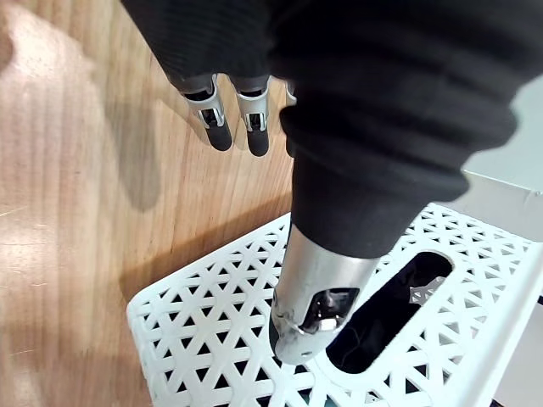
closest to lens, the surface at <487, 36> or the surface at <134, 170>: the surface at <487, 36>
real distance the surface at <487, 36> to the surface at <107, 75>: 14.5 centimetres
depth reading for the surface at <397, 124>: 4.5 centimetres
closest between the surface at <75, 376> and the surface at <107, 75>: the surface at <107, 75>
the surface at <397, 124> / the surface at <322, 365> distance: 11.3 centimetres
